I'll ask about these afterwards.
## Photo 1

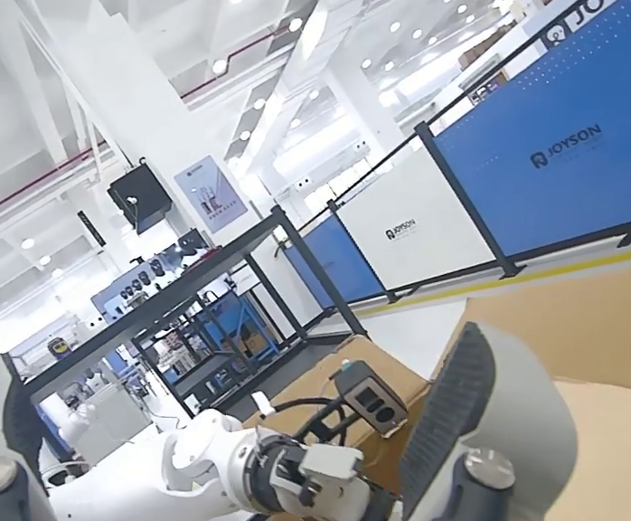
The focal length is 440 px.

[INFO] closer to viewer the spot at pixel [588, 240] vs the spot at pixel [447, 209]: the spot at pixel [588, 240]
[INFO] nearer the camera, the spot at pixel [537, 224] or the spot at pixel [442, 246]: the spot at pixel [537, 224]
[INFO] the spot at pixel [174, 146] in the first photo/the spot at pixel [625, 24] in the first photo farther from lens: the spot at pixel [174, 146] in the first photo
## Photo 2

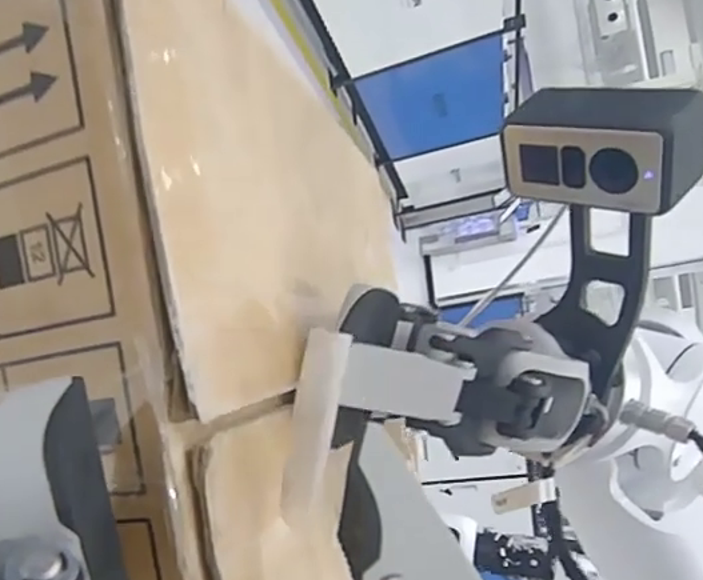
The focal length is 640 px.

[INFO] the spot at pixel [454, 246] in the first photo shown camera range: 328 centimeters
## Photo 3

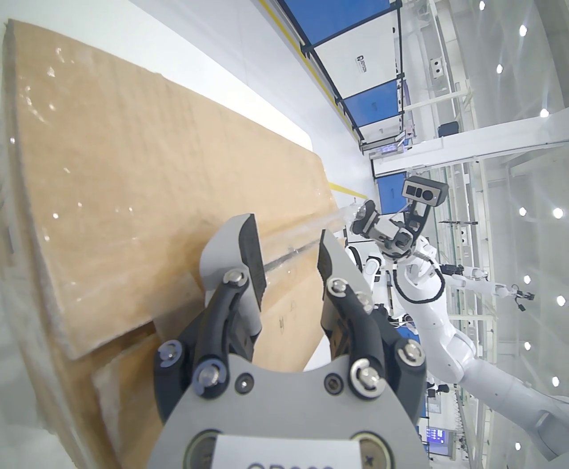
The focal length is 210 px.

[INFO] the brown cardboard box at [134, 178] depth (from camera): 9 centimeters
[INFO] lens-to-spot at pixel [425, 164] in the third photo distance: 586 centimeters
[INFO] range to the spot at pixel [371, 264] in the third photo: 223 centimeters
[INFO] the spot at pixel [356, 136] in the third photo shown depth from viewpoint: 503 centimeters
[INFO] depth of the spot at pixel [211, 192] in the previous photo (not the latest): 16 centimeters
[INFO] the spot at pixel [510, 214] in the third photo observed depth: 537 centimeters
